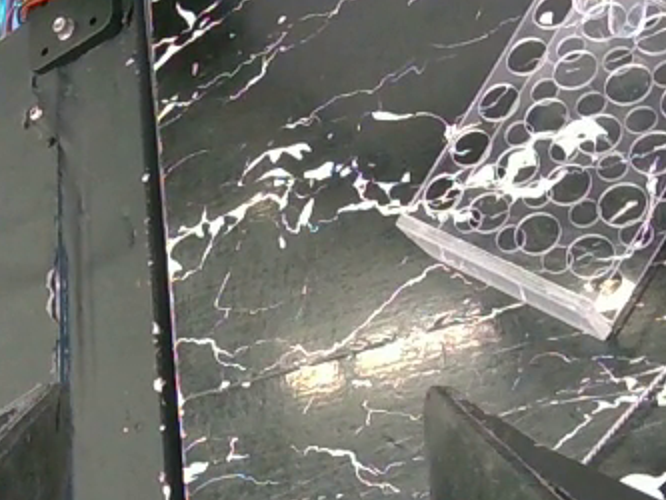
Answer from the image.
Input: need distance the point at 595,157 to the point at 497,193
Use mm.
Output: ~37 mm
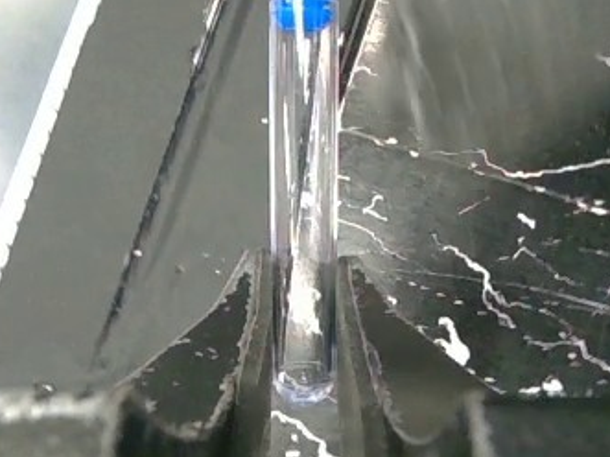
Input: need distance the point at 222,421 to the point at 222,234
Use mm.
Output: ~254 mm
